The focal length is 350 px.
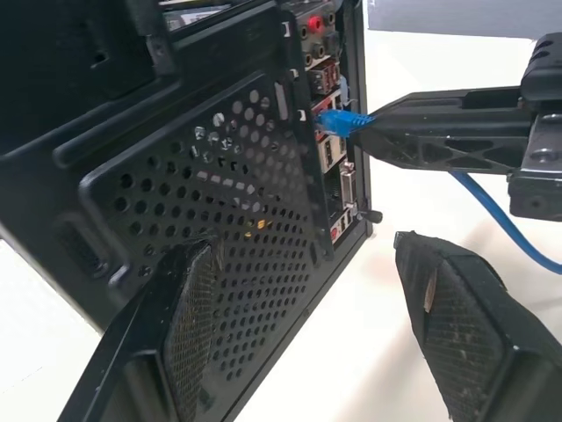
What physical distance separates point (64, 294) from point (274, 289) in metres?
0.112

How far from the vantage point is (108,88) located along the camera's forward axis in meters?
0.097

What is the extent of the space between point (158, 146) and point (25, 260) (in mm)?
50

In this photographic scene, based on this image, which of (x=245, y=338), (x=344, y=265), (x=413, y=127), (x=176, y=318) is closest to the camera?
(x=176, y=318)

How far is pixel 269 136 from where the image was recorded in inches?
6.06

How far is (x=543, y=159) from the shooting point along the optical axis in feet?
0.327

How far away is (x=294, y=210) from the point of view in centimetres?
18.6

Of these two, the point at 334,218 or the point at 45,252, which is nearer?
the point at 45,252

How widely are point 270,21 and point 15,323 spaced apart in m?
0.318

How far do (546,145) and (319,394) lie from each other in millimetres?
171

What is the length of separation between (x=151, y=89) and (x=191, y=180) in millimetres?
34

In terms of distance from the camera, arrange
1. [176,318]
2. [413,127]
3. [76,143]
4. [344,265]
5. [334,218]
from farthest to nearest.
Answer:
[344,265] → [334,218] → [413,127] → [76,143] → [176,318]

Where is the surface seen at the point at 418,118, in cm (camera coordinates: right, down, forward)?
(5.7, -4.0, 14.4)

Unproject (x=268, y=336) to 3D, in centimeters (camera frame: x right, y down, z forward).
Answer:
(-0.7, 7.1, 19.9)

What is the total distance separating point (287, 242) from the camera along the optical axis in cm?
18.9

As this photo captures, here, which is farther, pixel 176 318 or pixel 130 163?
pixel 130 163

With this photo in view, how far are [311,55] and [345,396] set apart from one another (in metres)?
0.184

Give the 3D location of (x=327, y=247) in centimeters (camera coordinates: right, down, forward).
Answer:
(3.0, 2.2, 22.5)

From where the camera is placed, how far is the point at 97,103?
0.096 metres

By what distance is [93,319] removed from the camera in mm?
111

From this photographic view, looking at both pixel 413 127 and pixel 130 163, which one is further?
pixel 413 127

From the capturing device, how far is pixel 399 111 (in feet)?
0.509

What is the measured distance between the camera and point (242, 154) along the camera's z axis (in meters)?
0.144
